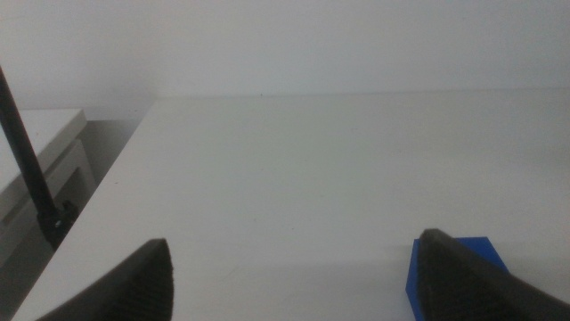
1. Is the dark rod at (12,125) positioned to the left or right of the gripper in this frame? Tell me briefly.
With the gripper as reference, the dark rod at (12,125) sits to the left.
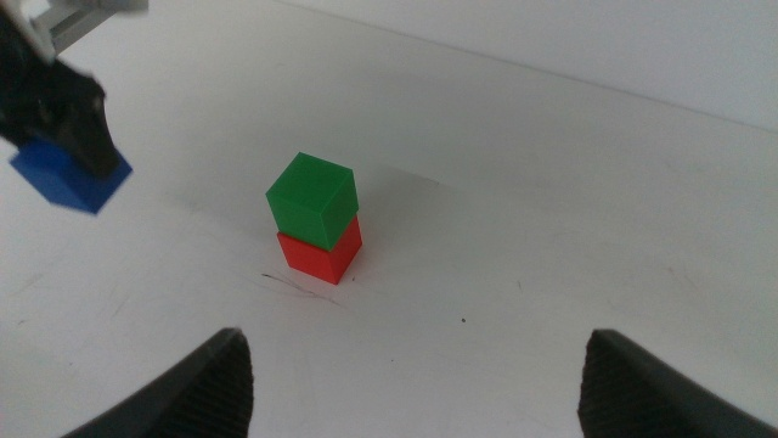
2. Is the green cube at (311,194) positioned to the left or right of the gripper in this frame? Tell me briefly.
With the gripper as reference, the green cube at (311,194) sits to the left.
